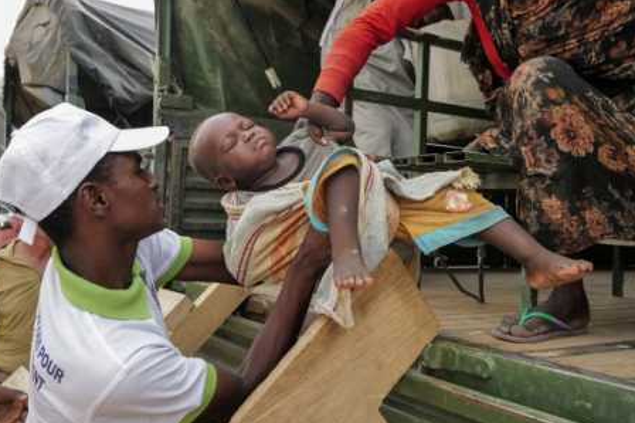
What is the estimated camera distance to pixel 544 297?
286 cm

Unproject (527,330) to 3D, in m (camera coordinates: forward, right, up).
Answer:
(1.84, 0.60, -0.33)

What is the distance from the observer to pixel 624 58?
2.00 metres

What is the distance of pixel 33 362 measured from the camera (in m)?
1.37

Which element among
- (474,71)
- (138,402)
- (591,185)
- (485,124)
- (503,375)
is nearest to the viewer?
(138,402)

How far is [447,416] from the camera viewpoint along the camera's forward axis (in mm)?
1555

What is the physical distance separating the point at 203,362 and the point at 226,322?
57.3 inches

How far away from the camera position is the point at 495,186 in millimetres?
2102

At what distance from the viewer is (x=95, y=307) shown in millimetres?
1260

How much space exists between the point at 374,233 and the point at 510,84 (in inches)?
30.3

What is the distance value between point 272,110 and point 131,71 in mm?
5508

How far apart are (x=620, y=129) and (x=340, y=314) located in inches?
42.2

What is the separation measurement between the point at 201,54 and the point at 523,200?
111 inches

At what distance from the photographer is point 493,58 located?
2.31m

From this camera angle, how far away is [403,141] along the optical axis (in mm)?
4091

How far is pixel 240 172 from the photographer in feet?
6.75

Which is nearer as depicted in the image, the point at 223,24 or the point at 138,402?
the point at 138,402

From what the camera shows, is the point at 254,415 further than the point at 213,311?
No

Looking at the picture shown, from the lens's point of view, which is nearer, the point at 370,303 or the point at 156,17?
the point at 370,303

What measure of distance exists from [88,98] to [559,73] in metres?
6.11

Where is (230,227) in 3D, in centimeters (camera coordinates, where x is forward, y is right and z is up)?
(204, -27, -5)

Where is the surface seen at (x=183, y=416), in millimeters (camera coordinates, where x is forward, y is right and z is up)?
(1238, -252, -385)

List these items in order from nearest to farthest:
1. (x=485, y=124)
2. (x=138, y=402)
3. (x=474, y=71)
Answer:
(x=138, y=402) → (x=474, y=71) → (x=485, y=124)
